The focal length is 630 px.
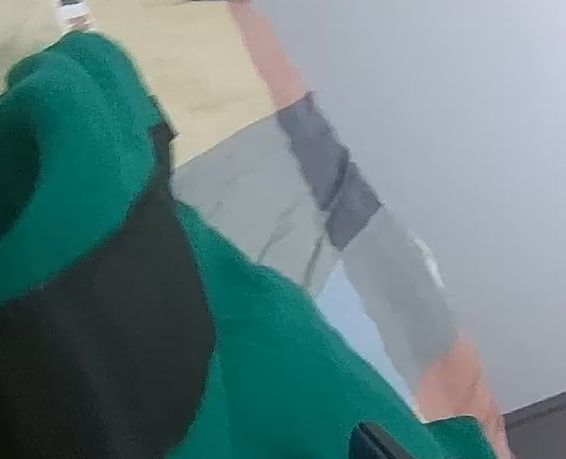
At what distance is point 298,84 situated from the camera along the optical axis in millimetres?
685

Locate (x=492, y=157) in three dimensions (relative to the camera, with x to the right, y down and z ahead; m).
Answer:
(0.568, -0.202, 1.637)

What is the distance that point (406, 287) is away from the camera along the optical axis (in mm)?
662

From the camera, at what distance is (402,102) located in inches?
63.65

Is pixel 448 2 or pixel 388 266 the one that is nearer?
pixel 388 266

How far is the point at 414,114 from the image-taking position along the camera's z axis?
1.63 meters

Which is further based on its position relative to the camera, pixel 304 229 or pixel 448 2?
pixel 448 2

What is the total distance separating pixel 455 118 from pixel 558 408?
3.298 ft

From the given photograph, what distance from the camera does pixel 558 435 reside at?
1753mm

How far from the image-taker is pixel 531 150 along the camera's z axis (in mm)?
1606

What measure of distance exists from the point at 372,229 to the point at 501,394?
1551mm

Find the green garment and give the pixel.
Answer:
(272, 399)

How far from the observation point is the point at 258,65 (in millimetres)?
594

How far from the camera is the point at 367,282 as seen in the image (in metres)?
0.61

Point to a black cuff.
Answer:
[53,366]

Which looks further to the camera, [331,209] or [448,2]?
[448,2]

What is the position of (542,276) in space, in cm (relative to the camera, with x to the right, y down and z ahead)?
(77.4, 12.4, 175.9)

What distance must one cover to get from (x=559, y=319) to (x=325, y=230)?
149.5 cm

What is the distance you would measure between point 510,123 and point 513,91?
0.09 m
